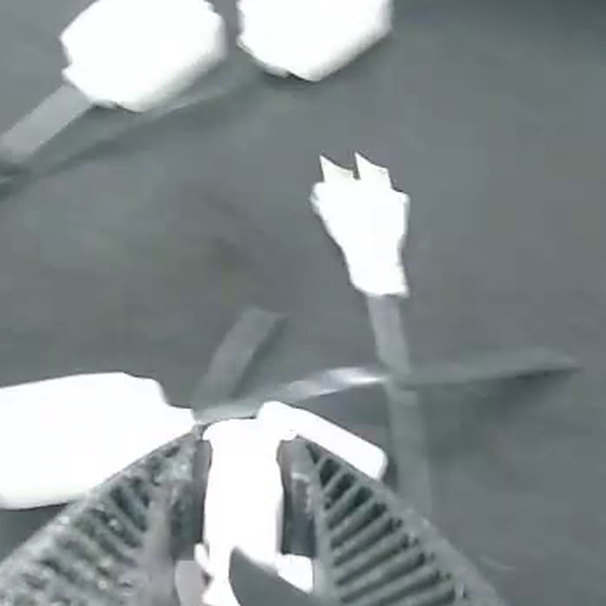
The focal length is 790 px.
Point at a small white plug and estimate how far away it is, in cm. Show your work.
Position in the image: (364, 213)
Edges: (325, 226), (406, 226)
Size in the image = 406 - 325 = 81 px
True size ≈ 2.7 cm
Depth = focal length × true size / size in the image = 790 × 2.7 / 81 = 26.3 cm
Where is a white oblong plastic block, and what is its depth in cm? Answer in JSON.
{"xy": [44, 440], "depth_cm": 21.8}
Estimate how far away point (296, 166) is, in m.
0.281
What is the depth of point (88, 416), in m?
0.220
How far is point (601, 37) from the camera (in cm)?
30.5
